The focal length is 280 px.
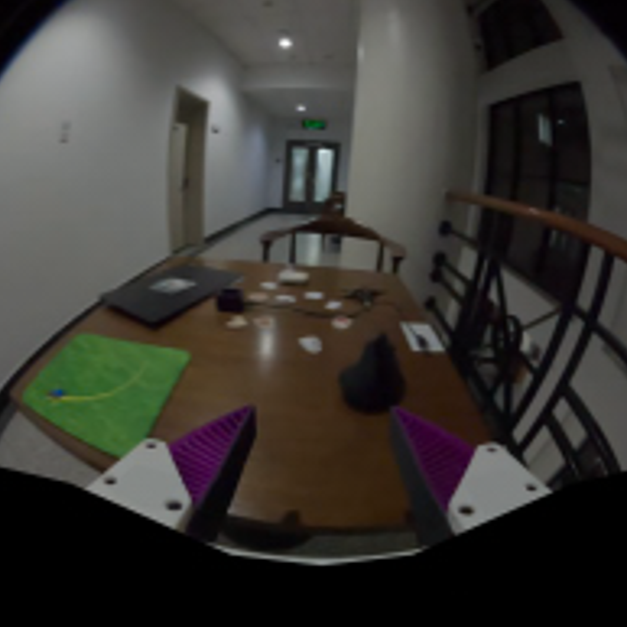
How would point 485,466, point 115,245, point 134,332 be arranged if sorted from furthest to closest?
1. point 115,245
2. point 134,332
3. point 485,466

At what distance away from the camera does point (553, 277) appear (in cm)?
291.5

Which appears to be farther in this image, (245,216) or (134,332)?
(245,216)

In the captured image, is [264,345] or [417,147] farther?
[417,147]

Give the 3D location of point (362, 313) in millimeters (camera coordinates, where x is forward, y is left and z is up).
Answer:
(577, -99, 0)

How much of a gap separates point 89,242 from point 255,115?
14.521 ft

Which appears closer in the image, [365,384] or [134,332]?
[365,384]

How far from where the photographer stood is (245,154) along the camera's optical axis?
4.601 m

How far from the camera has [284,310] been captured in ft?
1.839

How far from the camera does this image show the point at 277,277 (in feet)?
2.373

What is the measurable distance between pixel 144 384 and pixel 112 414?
69 millimetres

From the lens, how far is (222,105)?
10.232 feet

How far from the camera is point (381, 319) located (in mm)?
554

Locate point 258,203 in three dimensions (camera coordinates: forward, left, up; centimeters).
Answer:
(608.5, 127.5, 251.5)

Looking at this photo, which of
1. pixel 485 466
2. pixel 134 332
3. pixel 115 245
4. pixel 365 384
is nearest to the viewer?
pixel 485 466

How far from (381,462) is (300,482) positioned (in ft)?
0.283

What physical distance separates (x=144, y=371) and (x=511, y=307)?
3389 mm

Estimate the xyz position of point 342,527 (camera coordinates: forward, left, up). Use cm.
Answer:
(19.2, -2.4, -18.6)

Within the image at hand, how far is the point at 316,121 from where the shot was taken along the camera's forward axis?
5724 millimetres

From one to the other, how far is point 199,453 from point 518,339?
1009 millimetres

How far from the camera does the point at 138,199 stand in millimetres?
2069

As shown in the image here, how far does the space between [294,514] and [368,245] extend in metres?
1.722

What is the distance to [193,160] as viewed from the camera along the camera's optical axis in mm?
3126
